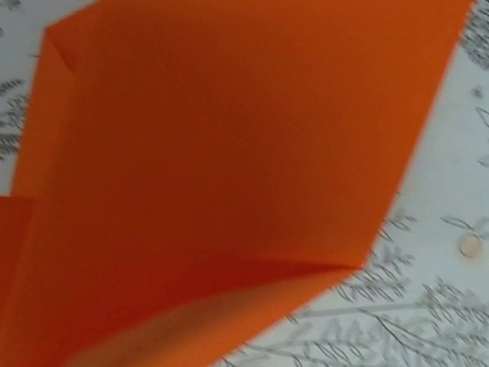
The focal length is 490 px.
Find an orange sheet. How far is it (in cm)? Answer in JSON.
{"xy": [227, 115], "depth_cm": 12.2}
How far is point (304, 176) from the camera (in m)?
0.138
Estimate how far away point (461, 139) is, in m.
0.167
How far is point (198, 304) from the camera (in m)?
0.139
